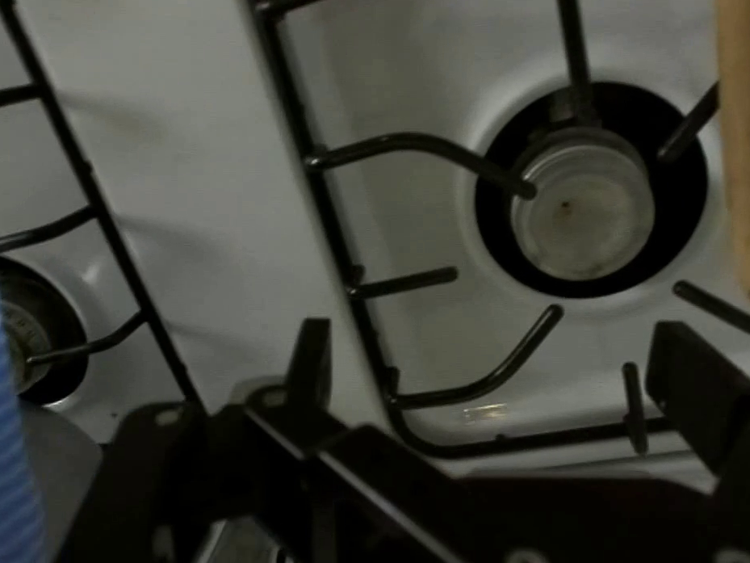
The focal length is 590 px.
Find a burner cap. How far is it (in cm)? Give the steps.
Position in the image: (581, 226)
Opposite edges: (582, 128), (582, 279)
Apparent size = 279 - 128 = 151 px
Actual size ≈ 6.7 cm
Depth = focal length · actual size / apparent size = 590 · 6.7 / 151 = 26.2 cm
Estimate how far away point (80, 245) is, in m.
0.32
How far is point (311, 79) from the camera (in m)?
0.26
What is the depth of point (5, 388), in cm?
19.1
